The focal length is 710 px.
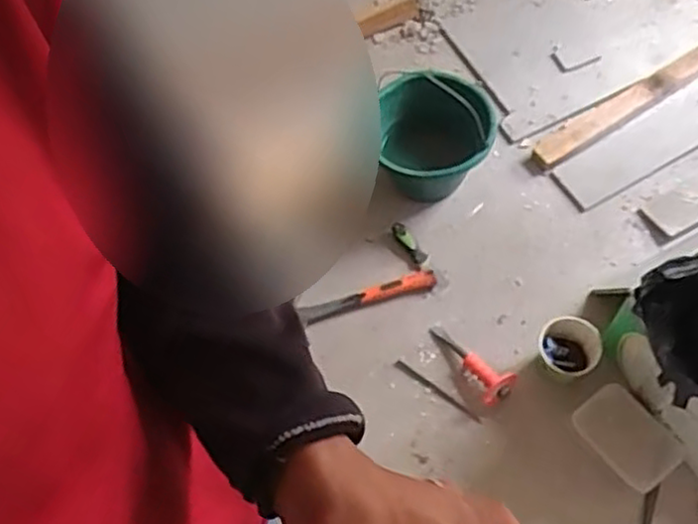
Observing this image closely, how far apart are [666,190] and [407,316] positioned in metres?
0.637

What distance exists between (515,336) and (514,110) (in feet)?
1.890

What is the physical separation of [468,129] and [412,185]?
6.40 inches

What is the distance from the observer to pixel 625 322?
1323 millimetres

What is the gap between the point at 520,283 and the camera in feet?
4.832

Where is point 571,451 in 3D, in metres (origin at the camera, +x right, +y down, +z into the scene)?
(0.415, 0.352, 1.318)

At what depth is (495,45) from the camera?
1.779 m

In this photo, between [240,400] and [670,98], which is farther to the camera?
[670,98]

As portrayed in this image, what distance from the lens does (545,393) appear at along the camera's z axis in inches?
53.62

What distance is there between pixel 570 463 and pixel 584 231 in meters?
0.498

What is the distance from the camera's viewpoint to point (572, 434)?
4.340 ft

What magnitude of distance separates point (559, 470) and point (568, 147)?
726 mm

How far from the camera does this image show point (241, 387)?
36.7cm

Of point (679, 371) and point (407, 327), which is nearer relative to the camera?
point (679, 371)

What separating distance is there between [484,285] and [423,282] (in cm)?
13.4

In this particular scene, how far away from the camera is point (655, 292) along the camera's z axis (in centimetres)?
110.5

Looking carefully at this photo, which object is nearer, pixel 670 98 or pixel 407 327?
pixel 407 327

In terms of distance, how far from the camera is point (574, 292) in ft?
4.779

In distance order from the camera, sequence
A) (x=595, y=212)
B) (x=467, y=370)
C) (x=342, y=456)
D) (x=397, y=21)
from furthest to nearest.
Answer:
(x=397, y=21)
(x=595, y=212)
(x=467, y=370)
(x=342, y=456)

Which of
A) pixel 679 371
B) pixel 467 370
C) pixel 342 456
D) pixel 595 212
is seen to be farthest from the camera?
pixel 595 212

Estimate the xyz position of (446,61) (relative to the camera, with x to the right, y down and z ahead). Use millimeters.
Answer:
(251, -516, 1819)

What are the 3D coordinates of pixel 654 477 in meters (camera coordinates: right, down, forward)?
(0.546, 0.385, 1.263)

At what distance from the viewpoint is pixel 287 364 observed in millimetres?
368
